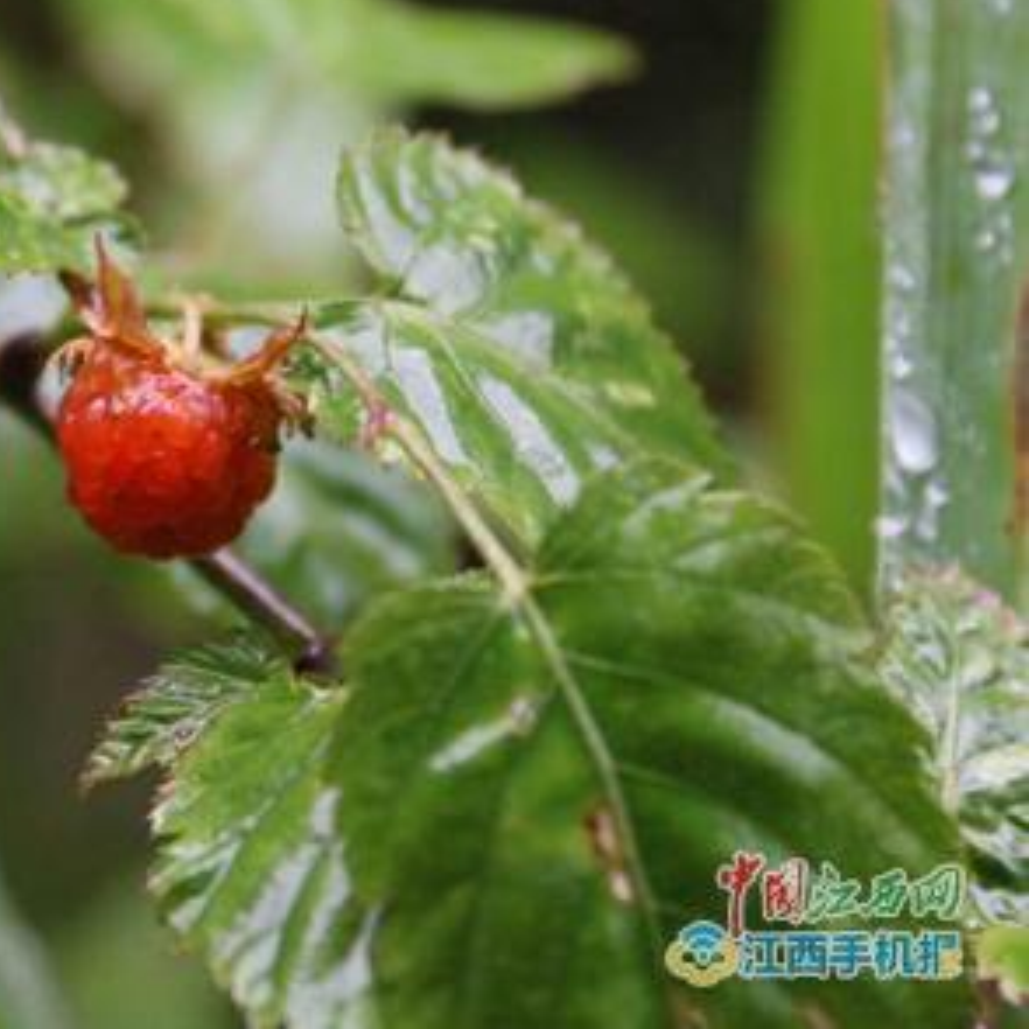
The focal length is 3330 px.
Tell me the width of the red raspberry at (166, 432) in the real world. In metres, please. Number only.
0.016

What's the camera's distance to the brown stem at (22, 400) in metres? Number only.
0.239

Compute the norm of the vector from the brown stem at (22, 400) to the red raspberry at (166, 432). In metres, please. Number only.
0.049

